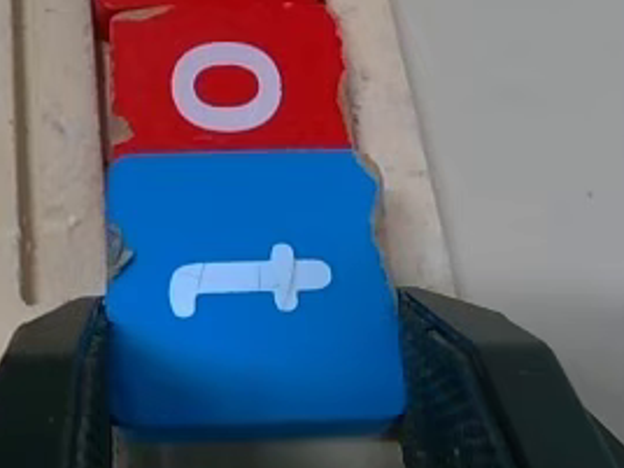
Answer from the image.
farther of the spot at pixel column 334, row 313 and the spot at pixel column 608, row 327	The spot at pixel column 608, row 327.
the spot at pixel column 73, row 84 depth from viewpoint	4.5 inches.
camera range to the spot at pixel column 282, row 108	4.2 inches.
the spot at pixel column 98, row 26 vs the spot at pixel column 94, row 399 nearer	The spot at pixel column 94, row 399.
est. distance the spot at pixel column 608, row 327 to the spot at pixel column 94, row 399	2.7 inches.
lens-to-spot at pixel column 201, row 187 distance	3.9 inches.
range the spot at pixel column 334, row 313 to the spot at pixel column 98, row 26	1.9 inches.
